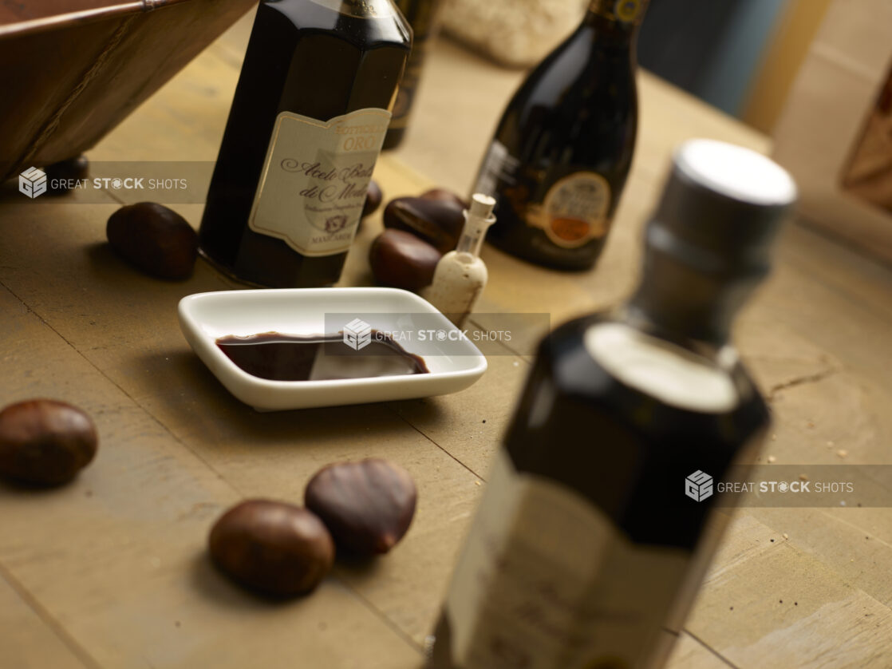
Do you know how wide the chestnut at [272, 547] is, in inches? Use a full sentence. The chestnut at [272, 547] is approximately 1.3 in in width.
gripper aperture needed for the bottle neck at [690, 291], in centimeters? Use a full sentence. Edge to edge, the bottle neck at [690, 291] spans 2.4 cm.
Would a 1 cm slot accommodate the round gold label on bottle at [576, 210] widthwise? No
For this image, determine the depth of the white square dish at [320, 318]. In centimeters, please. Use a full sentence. From the lens, the white square dish at [320, 318] is about 47.4 cm away.
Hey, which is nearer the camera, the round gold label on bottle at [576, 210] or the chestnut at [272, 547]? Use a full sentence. Comparing the round gold label on bottle at [576, 210] and the chestnut at [272, 547], the smaller distance from the camera belongs to the chestnut.
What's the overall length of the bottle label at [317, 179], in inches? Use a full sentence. In the real world, the longest dimension of the bottle label at [317, 179] is about 2.0 in.
